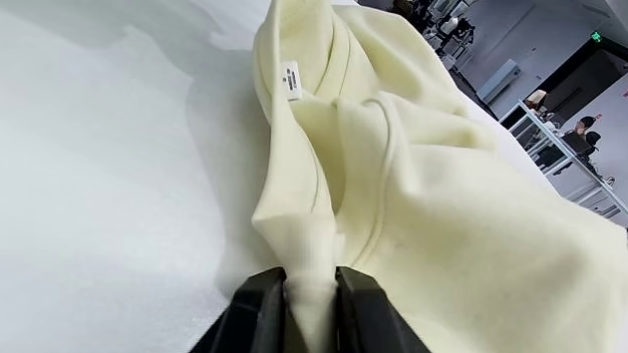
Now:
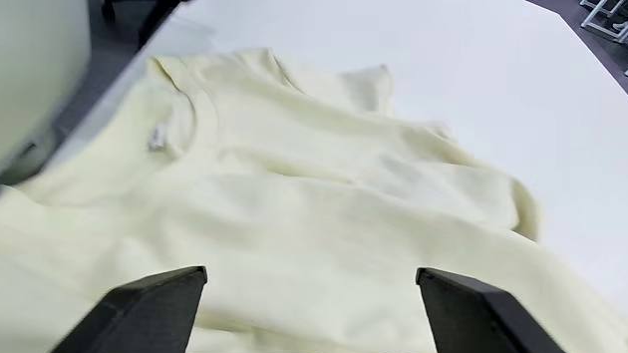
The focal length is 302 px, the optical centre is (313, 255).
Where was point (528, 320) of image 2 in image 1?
on the gripper
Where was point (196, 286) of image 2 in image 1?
on the gripper
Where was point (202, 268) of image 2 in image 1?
on the gripper
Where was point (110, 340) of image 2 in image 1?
on the gripper
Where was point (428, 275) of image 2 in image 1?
on the gripper
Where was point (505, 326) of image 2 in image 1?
on the gripper
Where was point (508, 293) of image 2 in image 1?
on the gripper
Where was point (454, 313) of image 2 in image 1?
on the gripper
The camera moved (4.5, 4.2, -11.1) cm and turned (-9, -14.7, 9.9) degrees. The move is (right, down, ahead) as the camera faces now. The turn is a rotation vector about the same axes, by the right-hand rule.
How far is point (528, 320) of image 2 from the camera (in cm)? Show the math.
Same point in image 1: it moves with the camera, so can't triangulate
Depth ~ 6.4 cm
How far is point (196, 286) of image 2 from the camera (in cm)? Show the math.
Same point in image 1: it moves with the camera, so can't triangulate
Depth ~ 9.6 cm
